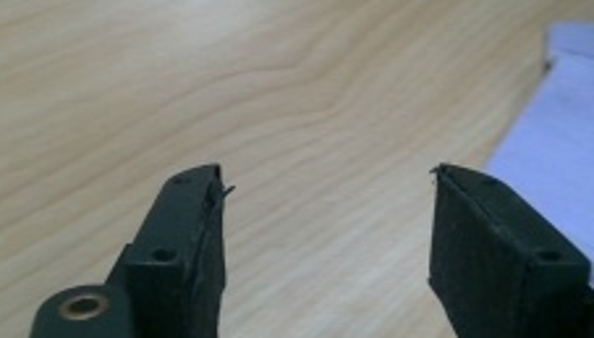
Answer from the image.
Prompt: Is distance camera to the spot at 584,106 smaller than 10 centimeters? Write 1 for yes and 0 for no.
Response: 0

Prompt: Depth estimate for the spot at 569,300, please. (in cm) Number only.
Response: 7.3

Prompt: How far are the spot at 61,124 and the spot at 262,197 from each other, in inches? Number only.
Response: 3.2

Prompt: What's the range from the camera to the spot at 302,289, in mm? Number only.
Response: 176

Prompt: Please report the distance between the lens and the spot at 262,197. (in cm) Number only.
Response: 19.4

